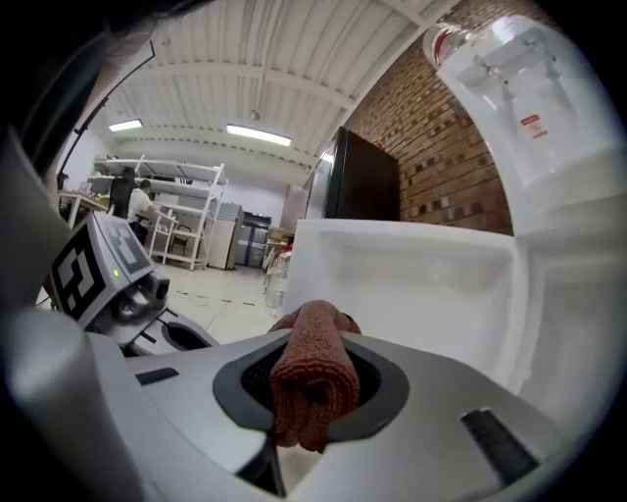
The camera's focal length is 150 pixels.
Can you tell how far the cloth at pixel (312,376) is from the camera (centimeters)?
5.3
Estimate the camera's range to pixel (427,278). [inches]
6.1
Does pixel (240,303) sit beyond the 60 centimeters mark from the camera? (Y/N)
Y
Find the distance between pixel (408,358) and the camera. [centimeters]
5.7
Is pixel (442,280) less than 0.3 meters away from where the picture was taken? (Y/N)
Y
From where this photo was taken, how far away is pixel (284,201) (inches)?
179.6
